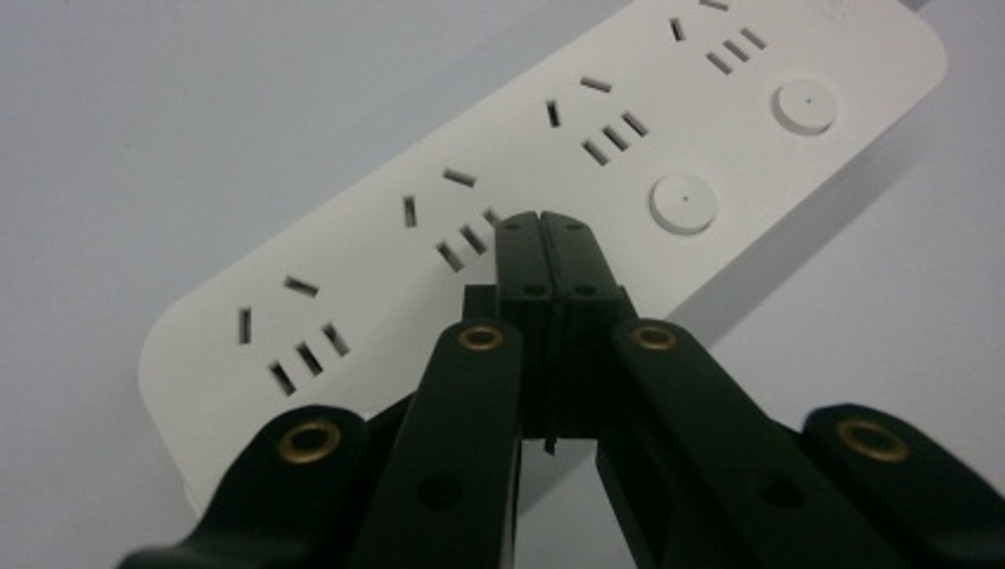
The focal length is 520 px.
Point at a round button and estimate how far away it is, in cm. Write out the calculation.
Location: (681, 197)
Edges: (650, 203), (717, 203)
Size in pixels = 717 − 650 = 67 px
Physical size ≈ 1.5 cm
Depth = focal length × physical size / size in pixels = 520 × 1.5 / 67 = 11.6 cm
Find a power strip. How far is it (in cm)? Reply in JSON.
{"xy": [679, 126], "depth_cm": 12.4}
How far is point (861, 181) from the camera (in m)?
0.153
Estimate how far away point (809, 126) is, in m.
0.121
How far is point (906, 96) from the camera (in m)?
0.126
